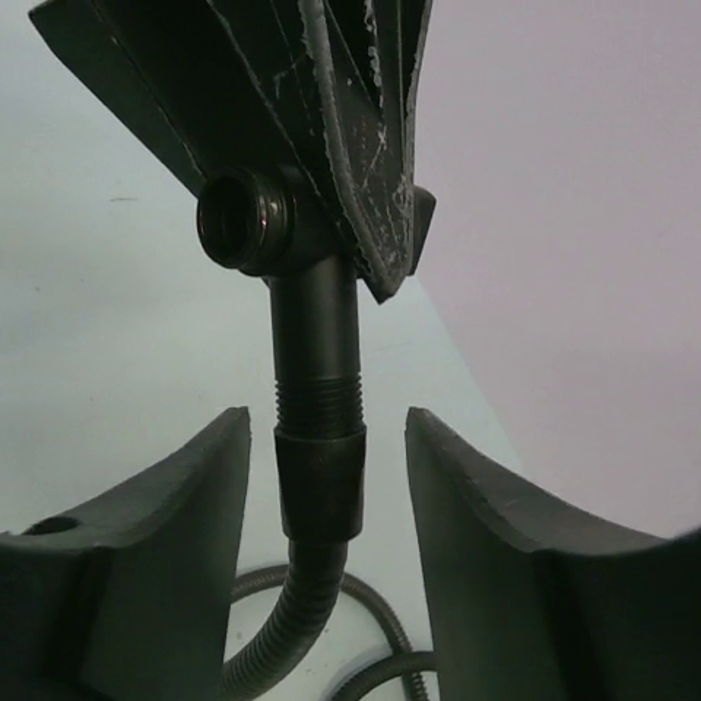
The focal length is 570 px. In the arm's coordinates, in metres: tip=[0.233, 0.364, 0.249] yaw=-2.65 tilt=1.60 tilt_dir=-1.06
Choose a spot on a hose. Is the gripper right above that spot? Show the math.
Hose: at (251, 583)
Where the gripper would land: (37, 623)
Offset right in the picture ~ 0.120 m
Offset up in the picture ~ 0.046 m
Picture right, in the arm's axes = (cos(yaw), sin(yaw)) = (cos(-2.65), sin(-2.65)) = (-0.882, -0.472)
Picture up, in the arm's axes = (-sin(yaw), cos(yaw)) = (0.472, -0.882)
Move = offset right * picture right + offset up * picture up = 0.120 * (-0.882, -0.472) + 0.046 * (0.472, -0.882) = (-0.084, -0.097) m
Goal = tip + move = (0.233, 0.364) + (-0.084, -0.097) = (0.149, 0.267) m
Length of the move = sqrt((-0.084)**2 + (-0.097)**2) = 0.128 m
Lined up (within 0.02 m)? 0.128 >= 0.02, so no
